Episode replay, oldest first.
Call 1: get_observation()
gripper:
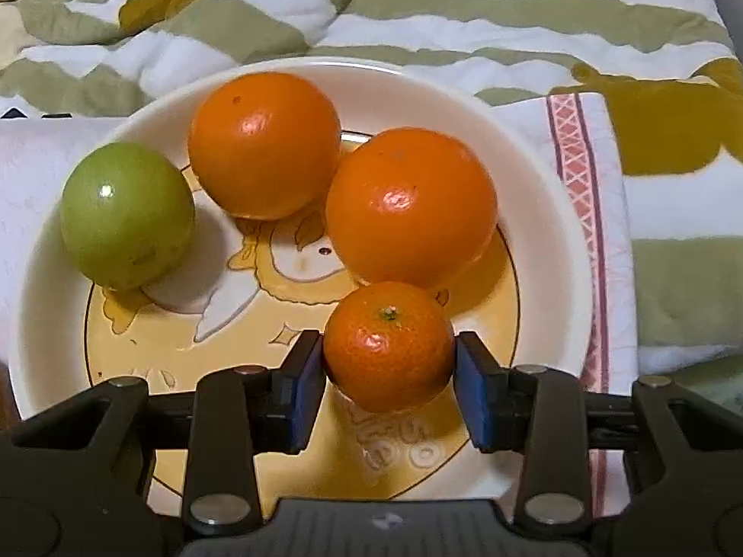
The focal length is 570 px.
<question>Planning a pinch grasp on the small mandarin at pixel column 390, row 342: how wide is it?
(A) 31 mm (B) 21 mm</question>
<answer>A</answer>
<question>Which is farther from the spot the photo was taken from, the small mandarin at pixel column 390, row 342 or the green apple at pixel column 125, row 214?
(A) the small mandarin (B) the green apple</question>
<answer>B</answer>
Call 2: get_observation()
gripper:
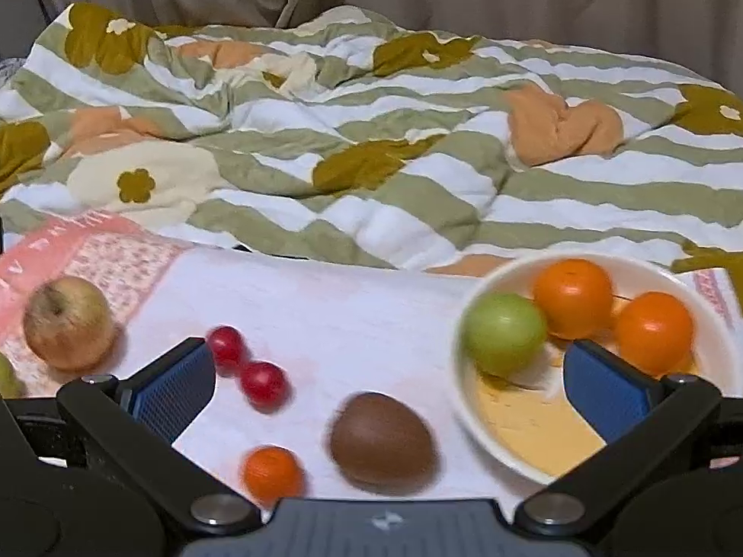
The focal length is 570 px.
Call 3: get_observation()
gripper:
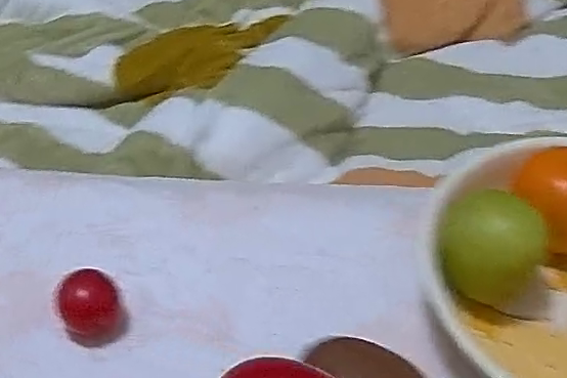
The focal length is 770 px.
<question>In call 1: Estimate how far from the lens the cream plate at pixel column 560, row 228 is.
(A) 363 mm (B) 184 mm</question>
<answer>B</answer>
